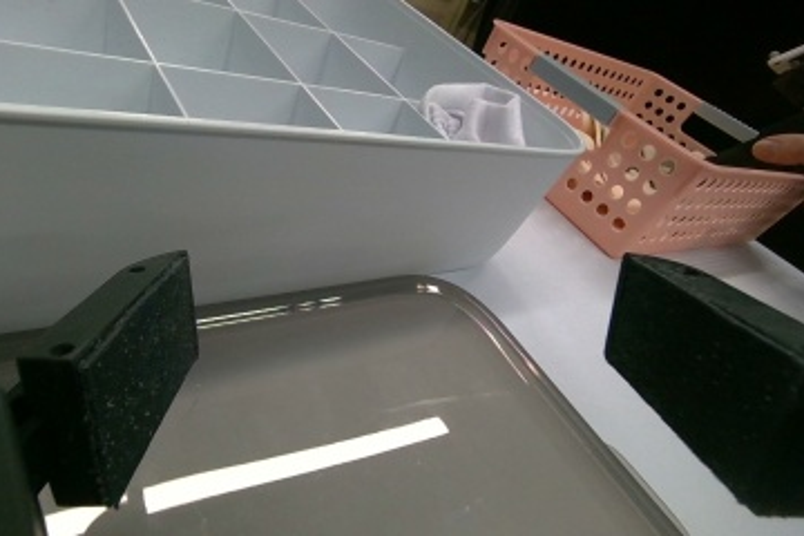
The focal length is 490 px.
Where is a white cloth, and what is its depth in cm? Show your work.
Position in the image: (472, 110)
Edges: (422, 107), (520, 116)
Apparent size = sqrt((520 - 422)**2 + (116 - 107)**2) = 98 px
Real size ~ 5.2 cm
Depth = focal length * real size / apparent size = 490 * 5.2 / 98 = 26.0 cm
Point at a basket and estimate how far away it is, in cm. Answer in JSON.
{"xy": [651, 199], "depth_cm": 30.9}
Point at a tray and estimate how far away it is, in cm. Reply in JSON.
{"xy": [374, 374], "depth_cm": 17.7}
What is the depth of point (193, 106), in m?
0.193
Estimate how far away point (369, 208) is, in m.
0.171
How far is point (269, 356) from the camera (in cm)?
16.6
